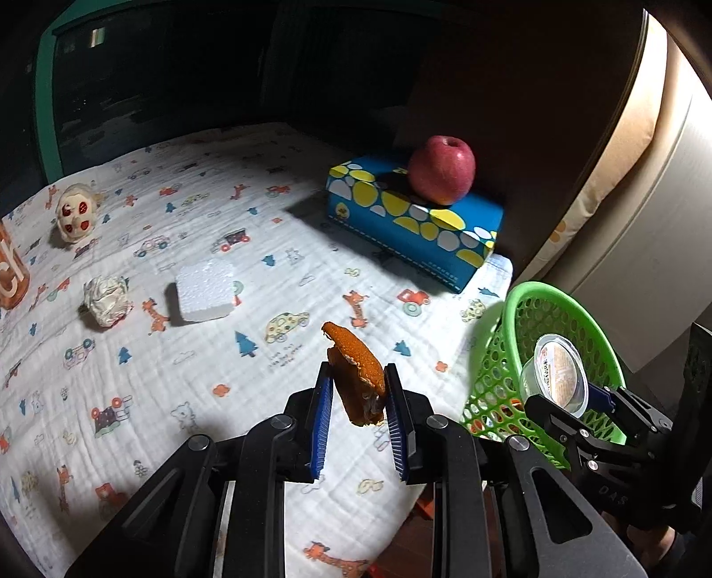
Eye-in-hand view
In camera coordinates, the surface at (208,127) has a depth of 525 millimeters.
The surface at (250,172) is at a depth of 443 millimeters.
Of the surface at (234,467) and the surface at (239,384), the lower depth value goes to the surface at (234,467).
